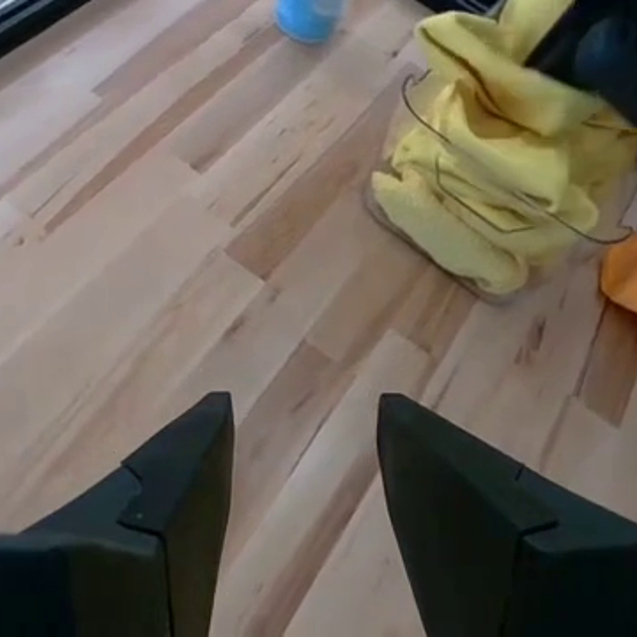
How far off are the gripper fingertips from the yellow towel at (549, 140)? No need to be exact. Use a full sentence.
Answer:
Distance from the claw tips to the yellow towel at (549, 140) is estimated at 33 centimeters.
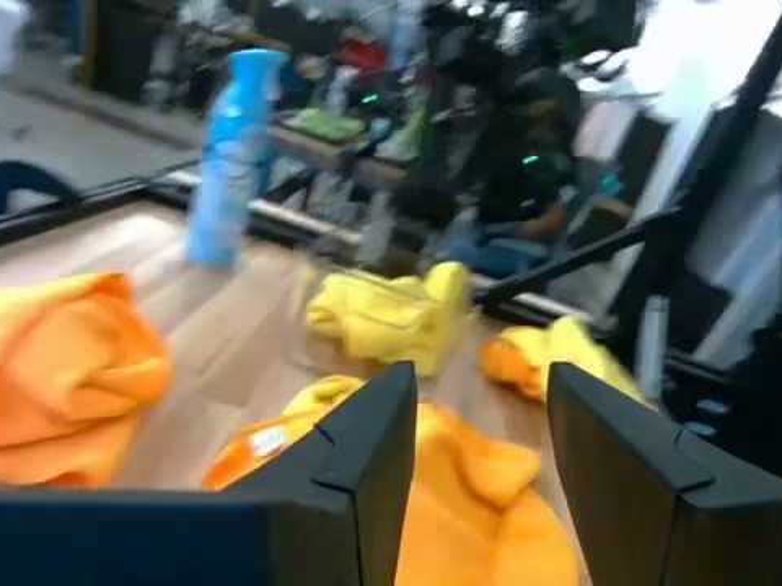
How far off are the gripper fingertips from the bright orange towel at (43, 368)? No need to be exact. Use a full sentence.
Answer:
Distance from the claw tips to the bright orange towel at (43, 368) is estimated at 31 centimeters.
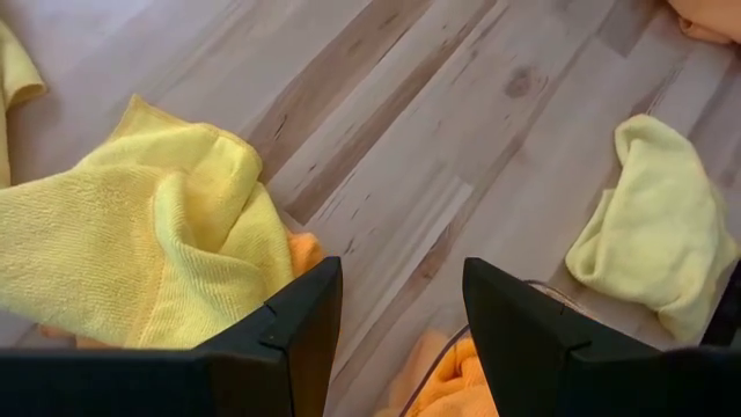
How far off are the gripper fingertips from the yellow towel at (652, 253)? No need to be exact. Use a full sentence.
Answer:
Distance from the claw tips to the yellow towel at (652, 253) is estimated at 27 centimeters.
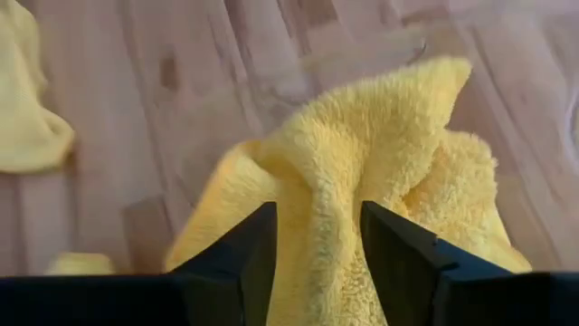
How far off are the gripper fingertips from the yellow cloth at (37, 135)? No need to be exact. Use a full sentence.
Answer:
Distance from the claw tips to the yellow cloth at (37, 135) is estimated at 27 centimeters.
